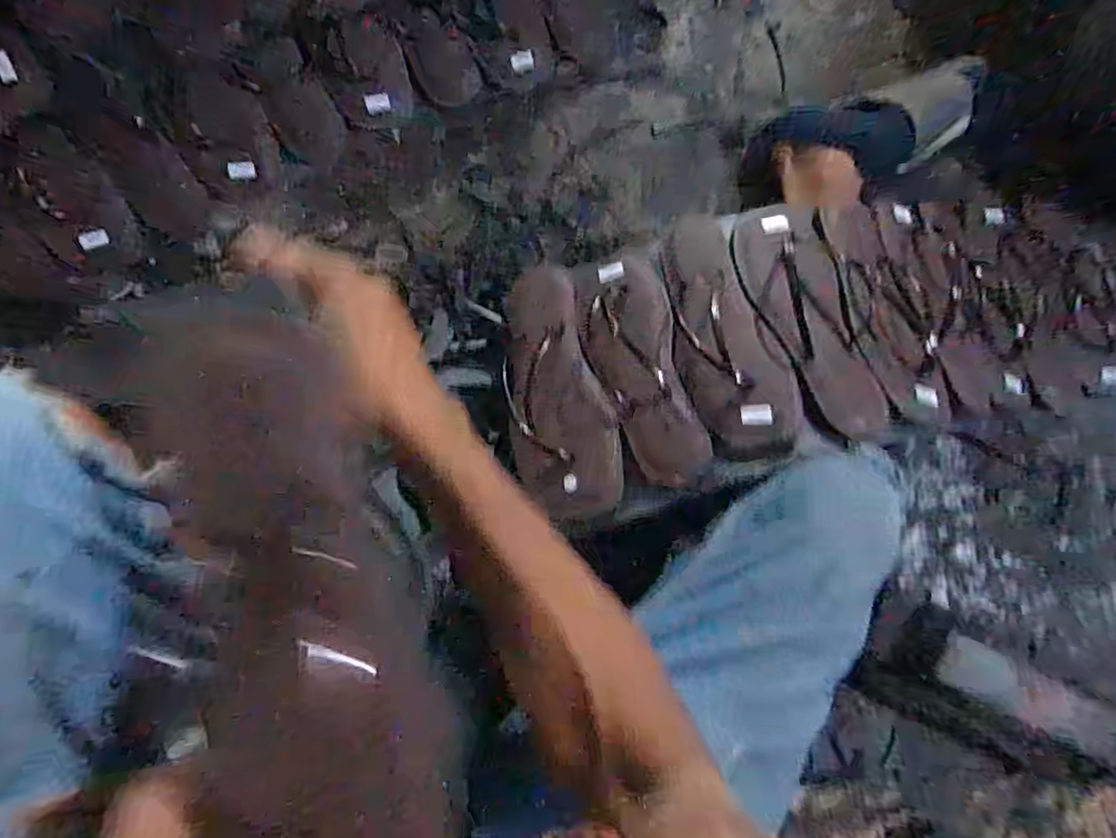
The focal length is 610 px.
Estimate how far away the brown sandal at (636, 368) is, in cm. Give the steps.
Edge pixels: (608, 260), (678, 487)
Physical size ~ 21.6 cm
Size in pixels = sqrt((678 - 608)**2 + (487 - 260)**2) = 238 px
Distance = focal length * physical size / size in pixels = 610 * 21.6 / 238 = 55.4 cm
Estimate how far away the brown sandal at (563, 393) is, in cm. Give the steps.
Edge pixels: (532, 267), (582, 520)
Physical size ~ 24.6 cm
Size in pixels = sqrt((582 - 532)**2 + (520 - 267)**2) = 258 px
Distance = focal length * physical size / size in pixels = 610 * 24.6 / 258 = 58.2 cm
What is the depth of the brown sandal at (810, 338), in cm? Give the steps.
Edge pixels: (763, 208), (850, 440)
Physical size ~ 22.3 cm
Size in pixels = sqrt((850 - 763)**2 + (440 - 208)**2) = 248 px
Distance = focal length * physical size / size in pixels = 610 * 22.3 / 248 = 54.9 cm
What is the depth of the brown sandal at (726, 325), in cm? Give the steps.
Edge pixels: (677, 220), (768, 456)
Physical size ~ 22.5 cm
Size in pixels = sqrt((768 - 677)**2 + (456 - 220)**2) = 253 px
Distance = focal length * physical size / size in pixels = 610 * 22.5 / 253 = 54.2 cm
